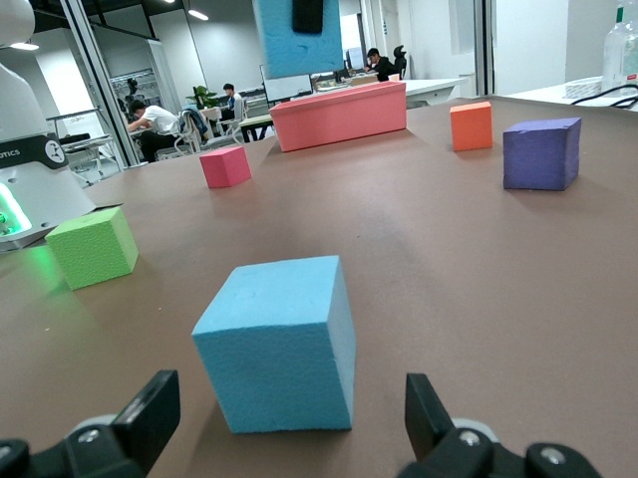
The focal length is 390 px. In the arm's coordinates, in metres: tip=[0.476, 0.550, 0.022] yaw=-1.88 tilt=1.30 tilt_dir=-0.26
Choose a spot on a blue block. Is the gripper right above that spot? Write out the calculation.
Blue block: pixel (275, 341)
Spot straight below the gripper: (296, 380)
Error right in the image: about -0.005 m
Error up in the image: about 0.003 m
Image right, in the arm's axes = (cos(yaw), sin(yaw)) = (cos(-1.88), sin(-1.88)) = (-0.304, -0.953)
Image up, in the arm's axes = (-sin(yaw), cos(yaw)) = (0.953, -0.304)
Move = error right * image right + error up * image up = -0.005 * (-0.304, -0.953) + 0.003 * (0.953, -0.304) = (0.004, 0.004) m
Target = tip + move = (0.476, 0.550) + (0.004, 0.004) = (0.480, 0.554) m
Length of the move = sqrt(0.004^2 + 0.004^2) = 0.006 m
Lined up (within 0.02 m)? 0.006 < 0.02, so yes
